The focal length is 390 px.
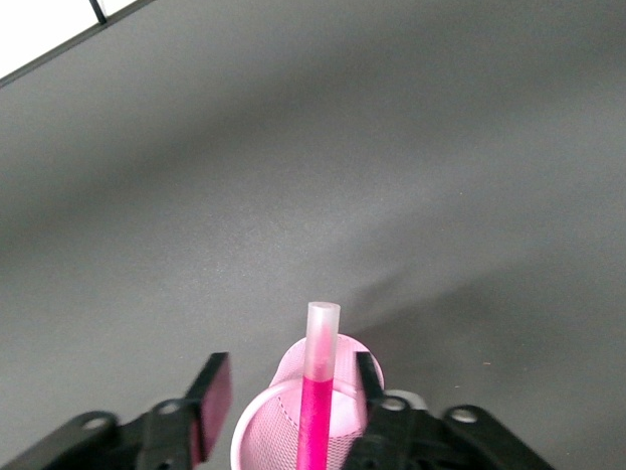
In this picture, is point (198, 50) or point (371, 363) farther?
point (198, 50)

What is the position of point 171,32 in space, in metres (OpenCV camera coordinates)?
(-0.110, -0.157, 0.304)

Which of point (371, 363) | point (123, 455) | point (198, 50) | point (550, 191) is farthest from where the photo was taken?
point (198, 50)

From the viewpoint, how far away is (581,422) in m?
0.275

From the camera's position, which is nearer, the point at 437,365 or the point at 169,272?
the point at 437,365

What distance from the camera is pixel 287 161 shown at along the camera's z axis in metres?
0.296

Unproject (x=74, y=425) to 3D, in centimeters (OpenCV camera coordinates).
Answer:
(-6.5, 5.2, 10.5)

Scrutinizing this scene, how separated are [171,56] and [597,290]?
1.184ft

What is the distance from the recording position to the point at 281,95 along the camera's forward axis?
11.63 inches

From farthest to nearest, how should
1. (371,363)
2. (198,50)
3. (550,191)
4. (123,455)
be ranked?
(198,50), (550,191), (371,363), (123,455)

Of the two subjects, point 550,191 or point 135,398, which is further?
point 135,398

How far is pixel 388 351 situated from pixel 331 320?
0.130 meters

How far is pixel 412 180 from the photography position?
0.286 m

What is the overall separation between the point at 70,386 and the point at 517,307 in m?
0.359

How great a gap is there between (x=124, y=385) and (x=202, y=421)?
0.235 metres

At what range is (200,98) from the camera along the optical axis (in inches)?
11.91

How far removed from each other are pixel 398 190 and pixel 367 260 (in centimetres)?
5.6

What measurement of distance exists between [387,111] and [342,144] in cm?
4.1

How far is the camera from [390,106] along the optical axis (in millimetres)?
286

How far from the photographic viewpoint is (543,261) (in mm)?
276

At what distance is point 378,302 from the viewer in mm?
290

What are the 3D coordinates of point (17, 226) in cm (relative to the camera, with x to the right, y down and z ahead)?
(-24.4, -0.7, 32.2)

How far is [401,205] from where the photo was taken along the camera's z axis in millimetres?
287
